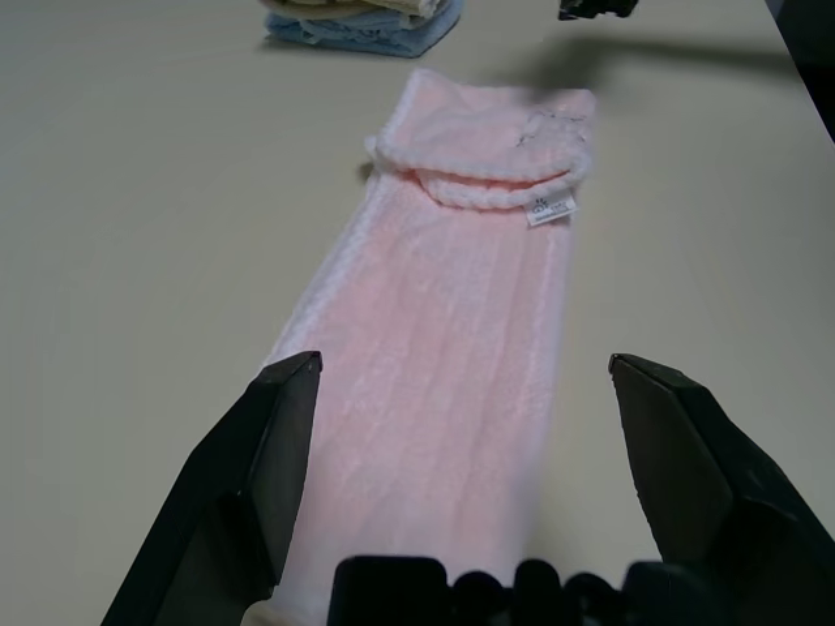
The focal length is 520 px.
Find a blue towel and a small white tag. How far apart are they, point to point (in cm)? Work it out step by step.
Blue towel: pixel (381, 31), depth ≈ 45.1 cm
Small white tag: pixel (552, 208), depth ≈ 27.9 cm
Offset across the image ≈ 21.9 cm
Depth offset = 45.1 - 27.9 = 17.2 cm
Total distance = sqrt(offset across the image^2 + depth offset^2) = sqrt(21.9^2 + 17.2^2) = 27.8 cm
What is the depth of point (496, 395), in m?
0.209
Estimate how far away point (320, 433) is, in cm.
20.0
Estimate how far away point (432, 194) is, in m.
0.293
